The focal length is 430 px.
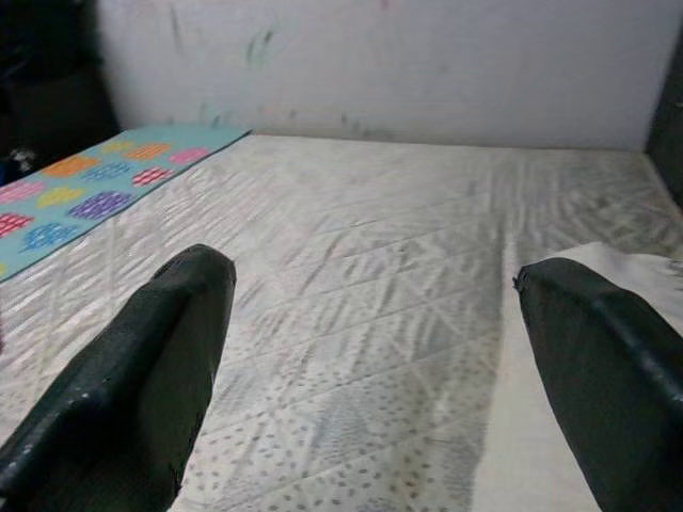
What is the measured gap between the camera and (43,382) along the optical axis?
63.0cm

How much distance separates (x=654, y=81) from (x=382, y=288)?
89.8 cm

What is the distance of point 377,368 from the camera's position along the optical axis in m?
0.605

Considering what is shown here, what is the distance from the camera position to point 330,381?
0.591 m

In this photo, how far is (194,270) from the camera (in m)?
0.085

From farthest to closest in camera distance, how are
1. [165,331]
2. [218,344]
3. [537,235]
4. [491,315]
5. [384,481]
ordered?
[537,235]
[491,315]
[384,481]
[218,344]
[165,331]

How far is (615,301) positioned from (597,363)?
0.011m

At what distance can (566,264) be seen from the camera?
93 millimetres

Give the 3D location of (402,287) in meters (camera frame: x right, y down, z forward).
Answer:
(0.105, 0.060, 0.752)

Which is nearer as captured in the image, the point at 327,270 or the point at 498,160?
the point at 327,270

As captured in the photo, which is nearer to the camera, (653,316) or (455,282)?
(653,316)

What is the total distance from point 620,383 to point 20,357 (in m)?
0.831

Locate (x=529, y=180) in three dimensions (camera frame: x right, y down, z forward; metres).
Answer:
(0.455, -0.174, 1.051)

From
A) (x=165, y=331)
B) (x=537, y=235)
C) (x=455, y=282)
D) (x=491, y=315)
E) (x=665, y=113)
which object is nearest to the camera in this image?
(x=165, y=331)

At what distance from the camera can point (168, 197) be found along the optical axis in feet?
3.785

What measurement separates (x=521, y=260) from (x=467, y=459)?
41.7cm

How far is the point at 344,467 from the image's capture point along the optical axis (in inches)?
19.19

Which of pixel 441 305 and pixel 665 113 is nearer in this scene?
pixel 441 305

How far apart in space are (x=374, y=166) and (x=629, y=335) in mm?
1177

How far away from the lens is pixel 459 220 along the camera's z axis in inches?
36.59

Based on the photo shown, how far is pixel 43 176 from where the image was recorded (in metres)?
1.364

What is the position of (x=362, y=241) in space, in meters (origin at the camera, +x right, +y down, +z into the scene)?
(0.042, -0.022, 0.885)

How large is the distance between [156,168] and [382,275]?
90.0 cm
